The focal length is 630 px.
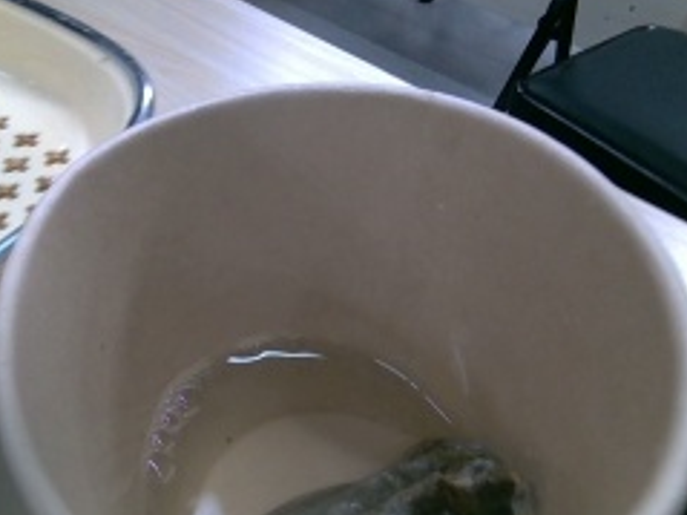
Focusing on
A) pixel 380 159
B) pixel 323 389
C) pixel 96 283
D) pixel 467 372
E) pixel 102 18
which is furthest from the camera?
pixel 102 18

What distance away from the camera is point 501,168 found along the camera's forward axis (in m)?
0.096

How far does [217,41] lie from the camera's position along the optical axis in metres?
0.420

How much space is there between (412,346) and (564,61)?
0.939 meters

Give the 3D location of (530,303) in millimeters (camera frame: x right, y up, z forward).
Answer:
(28, -7, 100)

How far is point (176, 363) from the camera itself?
12.6cm

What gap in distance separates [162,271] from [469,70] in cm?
176.8

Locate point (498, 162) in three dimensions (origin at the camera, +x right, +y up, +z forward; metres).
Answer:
(0.022, 0.014, 0.096)

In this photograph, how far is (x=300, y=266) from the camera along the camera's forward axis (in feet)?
0.432

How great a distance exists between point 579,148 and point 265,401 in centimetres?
83.3

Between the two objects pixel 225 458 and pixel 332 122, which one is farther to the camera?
pixel 225 458

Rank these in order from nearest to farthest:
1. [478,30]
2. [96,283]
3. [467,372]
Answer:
[96,283], [467,372], [478,30]

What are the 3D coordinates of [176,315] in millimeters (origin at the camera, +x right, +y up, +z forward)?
(-32, -11, 117)

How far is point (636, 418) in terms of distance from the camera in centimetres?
7.7

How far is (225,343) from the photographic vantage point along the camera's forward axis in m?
0.140

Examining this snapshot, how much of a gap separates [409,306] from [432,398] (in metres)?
0.025

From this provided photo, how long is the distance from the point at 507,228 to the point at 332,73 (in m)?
0.336

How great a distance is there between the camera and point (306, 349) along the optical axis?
0.154 m

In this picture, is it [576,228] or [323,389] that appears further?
[323,389]

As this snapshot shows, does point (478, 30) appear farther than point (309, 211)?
Yes

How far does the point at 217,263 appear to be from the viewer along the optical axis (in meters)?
0.119

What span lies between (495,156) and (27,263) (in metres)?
0.067

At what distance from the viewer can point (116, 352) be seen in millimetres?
94
